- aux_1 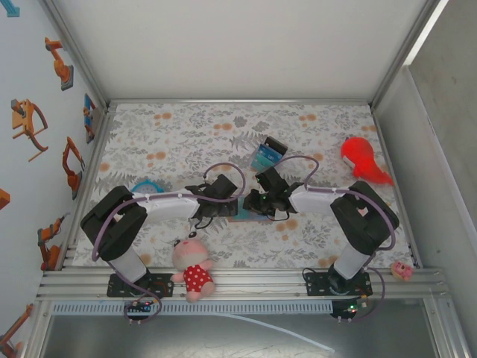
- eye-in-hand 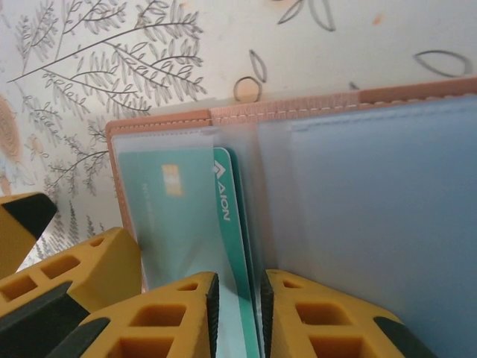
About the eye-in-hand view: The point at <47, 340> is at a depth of 0.08 metres.
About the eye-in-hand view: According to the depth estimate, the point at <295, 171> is 0.08 metres from the camera.
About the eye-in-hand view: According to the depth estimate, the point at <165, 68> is 0.10 metres from the camera.
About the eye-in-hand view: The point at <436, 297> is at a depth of 0.07 metres.
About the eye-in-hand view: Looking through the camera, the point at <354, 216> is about 0.07 metres away.
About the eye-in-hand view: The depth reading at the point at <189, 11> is 0.09 metres.
